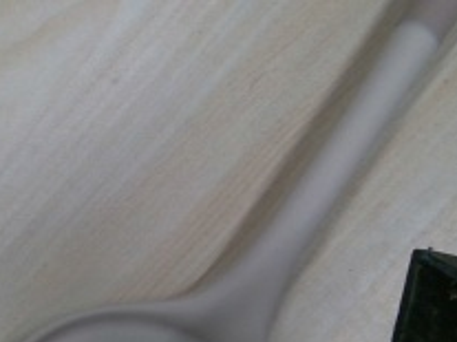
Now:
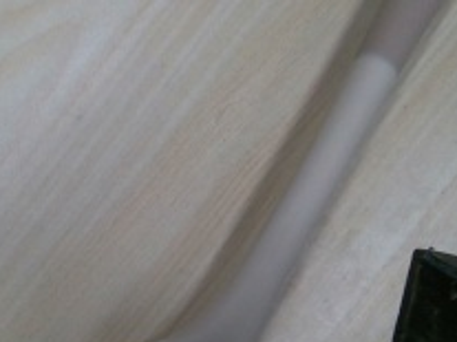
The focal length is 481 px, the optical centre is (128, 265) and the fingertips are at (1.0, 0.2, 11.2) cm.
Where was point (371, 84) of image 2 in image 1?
[410, 54]
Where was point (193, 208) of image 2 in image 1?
[221, 172]
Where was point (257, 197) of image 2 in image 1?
[286, 165]
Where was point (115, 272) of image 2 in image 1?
[142, 230]
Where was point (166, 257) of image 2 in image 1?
[193, 217]
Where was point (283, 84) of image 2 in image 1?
[320, 54]
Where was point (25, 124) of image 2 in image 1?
[63, 86]
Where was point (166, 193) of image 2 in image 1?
[196, 156]
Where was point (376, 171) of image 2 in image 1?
[411, 144]
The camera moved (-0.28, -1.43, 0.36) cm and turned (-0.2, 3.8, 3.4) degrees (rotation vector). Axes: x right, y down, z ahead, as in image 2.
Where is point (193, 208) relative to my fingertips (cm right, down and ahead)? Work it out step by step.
Match in image 1: (221, 172)
Lens distortion: small
With the camera's turn undone = (221, 172) rotated by (0.2, -3.8, -3.4) degrees = (183, 167)
Shift in y = 167 - 208 = -41 px
Pixels from centre = 167 - 265 = -98 px
Depth = (focal length * move down - pixels from centre * move ahead) / shift = (481 * (-1.43) - (-98) * 0.36) / (-41) = (-687.83 - (-35.28)) / (-41) = -652.55 / (-41) = 15.9 cm
Right of the camera = (x - centre x) * depth / focal length = (193 - 128) * 15.9 / 481 = 2.1 cm
Down from the camera = (y - centre y) * depth / focal length = (208 - 265) * 15.9 / 481 = -1.9 cm
Offset = (right, down, depth) - fingertips = (2.1, -1.9, 15.9) - (1.0, 0.2, 11.2) = (1.1, -2.1, 4.7) cm
Would closing now pinch that exact spot? no
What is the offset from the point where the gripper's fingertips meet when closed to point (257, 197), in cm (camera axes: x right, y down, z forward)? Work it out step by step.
Match in image 1: (286, 165)
Lens distortion: small
With the camera's turn undone = (286, 165) rotated by (0.2, -3.8, -3.4) degrees = (245, 157)
Shift in y = 157 - 197 = -40 px
Pixels from centre = 157 - 265 = -108 px
Depth = (focal length * move down - pixels from centre * move ahead) / shift = (481 * (-1.43) - (-108) * 0.36) / (-40) = (-687.83 - (-38.88)) / (-40) = -648.95 / (-40) = 16.2 cm
Right of the camera = (x - centre x) * depth / focal length = (257 - 128) * 16.2 / 481 = 4.3 cm
Down from the camera = (y - centre y) * depth / focal length = (197 - 265) * 16.2 / 481 = -2.3 cm
Offset = (right, down, depth) - fingertips = (4.3, -2.3, 16.2) - (1.0, 0.2, 11.2) = (3.3, -2.5, 5.0) cm
Would closing now pinch that exact spot? no
